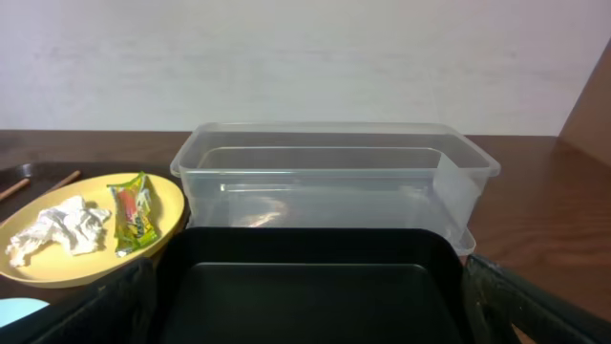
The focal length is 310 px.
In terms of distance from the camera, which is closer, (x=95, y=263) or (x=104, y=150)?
(x=95, y=263)

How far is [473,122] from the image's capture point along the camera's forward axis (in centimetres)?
61.4

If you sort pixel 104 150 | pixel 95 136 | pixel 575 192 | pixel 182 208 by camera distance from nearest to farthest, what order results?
pixel 182 208
pixel 575 192
pixel 104 150
pixel 95 136

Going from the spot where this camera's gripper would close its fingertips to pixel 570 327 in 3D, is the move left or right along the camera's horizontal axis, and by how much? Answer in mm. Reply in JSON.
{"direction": "right", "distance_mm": 48}

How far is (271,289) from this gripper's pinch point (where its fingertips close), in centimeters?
21.2

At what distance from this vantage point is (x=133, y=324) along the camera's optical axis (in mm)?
86

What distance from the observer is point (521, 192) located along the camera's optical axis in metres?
0.45

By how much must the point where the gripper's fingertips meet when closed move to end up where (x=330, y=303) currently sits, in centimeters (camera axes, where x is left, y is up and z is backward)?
(-2.5, -8.4, -18.3)

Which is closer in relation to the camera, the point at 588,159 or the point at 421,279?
the point at 421,279

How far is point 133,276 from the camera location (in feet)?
0.28

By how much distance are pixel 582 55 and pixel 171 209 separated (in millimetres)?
734

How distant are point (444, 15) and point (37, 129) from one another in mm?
789

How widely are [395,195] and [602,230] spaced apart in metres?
0.28

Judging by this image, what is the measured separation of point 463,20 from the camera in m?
0.52

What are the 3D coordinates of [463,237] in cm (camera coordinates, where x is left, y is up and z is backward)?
(-18.4, -7.6, -35.2)

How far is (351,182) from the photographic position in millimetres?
306

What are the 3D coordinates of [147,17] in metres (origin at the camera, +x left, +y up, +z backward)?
(0.259, 0.255, -0.513)

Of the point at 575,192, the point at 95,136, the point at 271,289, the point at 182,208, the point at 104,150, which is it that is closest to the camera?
the point at 271,289

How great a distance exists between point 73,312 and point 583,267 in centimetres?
43.8

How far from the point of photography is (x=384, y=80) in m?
0.57

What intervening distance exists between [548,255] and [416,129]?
0.20m

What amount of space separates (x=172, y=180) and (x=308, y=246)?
9.75 inches

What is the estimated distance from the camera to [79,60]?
0.54 m

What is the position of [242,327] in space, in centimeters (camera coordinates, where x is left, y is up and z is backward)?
(5.1, -13.0, -25.7)

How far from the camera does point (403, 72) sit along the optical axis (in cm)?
56.3

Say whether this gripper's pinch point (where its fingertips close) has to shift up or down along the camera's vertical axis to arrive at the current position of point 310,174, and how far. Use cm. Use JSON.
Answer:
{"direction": "up", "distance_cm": 3.1}
